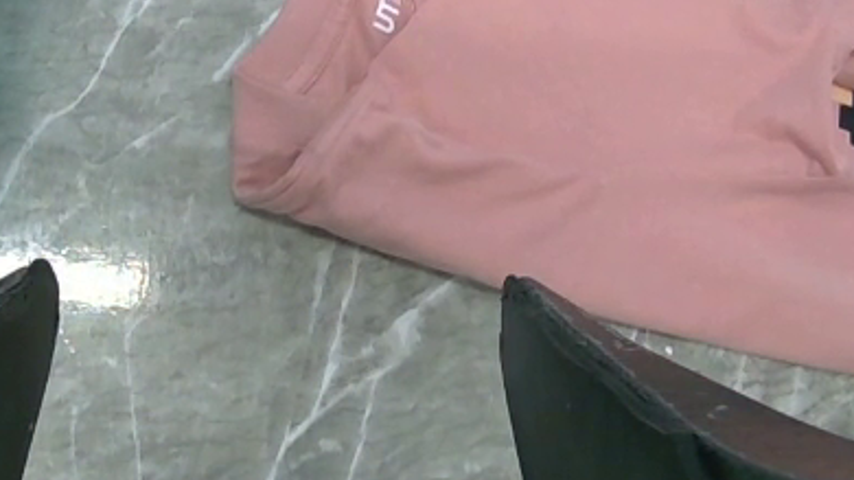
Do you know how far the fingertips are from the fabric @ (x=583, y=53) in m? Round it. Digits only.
0.28
